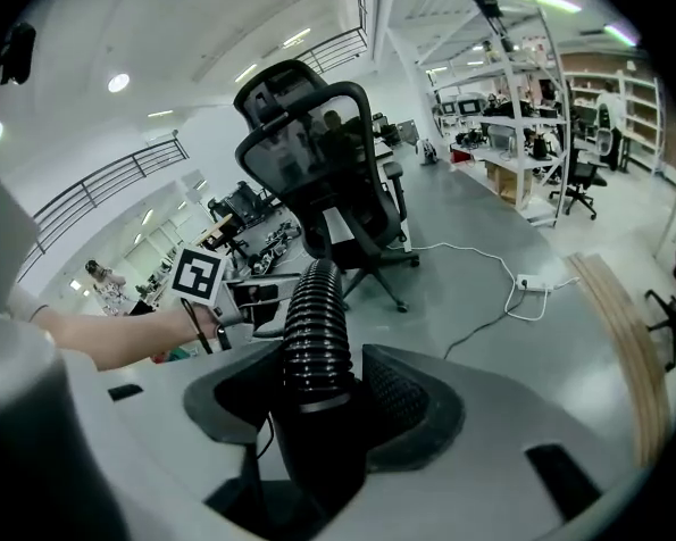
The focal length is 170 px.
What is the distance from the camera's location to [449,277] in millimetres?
1041

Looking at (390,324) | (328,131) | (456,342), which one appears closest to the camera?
(328,131)

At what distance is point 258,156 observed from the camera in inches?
20.44

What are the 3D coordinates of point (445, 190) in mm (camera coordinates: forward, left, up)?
(1779, -1311, 937)

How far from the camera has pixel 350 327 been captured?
109.9 cm

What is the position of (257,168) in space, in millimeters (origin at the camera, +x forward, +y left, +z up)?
(572, 315, 405)

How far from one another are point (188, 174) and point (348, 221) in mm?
6120

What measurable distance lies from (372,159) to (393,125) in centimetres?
581.9

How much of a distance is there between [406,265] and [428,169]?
2140 millimetres

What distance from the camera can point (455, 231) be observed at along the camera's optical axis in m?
1.296

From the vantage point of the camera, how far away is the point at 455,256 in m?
1.132

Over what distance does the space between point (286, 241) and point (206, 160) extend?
4.330m

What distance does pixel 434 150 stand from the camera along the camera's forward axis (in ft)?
7.701

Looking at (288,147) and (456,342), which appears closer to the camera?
(288,147)

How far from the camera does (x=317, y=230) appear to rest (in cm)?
81.2

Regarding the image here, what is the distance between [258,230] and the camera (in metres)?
3.866

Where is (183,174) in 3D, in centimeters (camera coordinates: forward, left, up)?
(352.3, 460.0, 286.8)

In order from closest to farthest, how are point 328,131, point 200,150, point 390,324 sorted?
point 328,131 < point 390,324 < point 200,150

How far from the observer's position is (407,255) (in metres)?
1.206

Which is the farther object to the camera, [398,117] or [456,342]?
[398,117]

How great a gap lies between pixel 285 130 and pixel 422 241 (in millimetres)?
1307

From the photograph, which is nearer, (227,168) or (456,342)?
(456,342)

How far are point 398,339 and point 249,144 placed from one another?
115.5 centimetres
